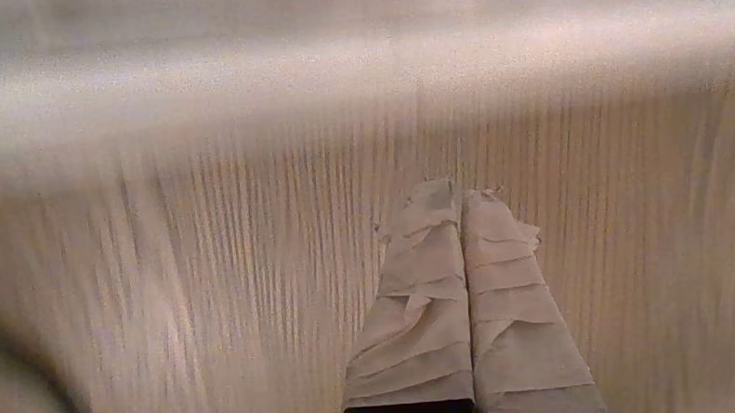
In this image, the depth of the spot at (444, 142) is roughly 301 mm.
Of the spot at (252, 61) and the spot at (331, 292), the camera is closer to the spot at (252, 61).
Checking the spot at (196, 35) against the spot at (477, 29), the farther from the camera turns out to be the spot at (477, 29).
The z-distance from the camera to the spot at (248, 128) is 259 mm.
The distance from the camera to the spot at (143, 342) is 280 mm.
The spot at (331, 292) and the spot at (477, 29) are 147 mm apart.
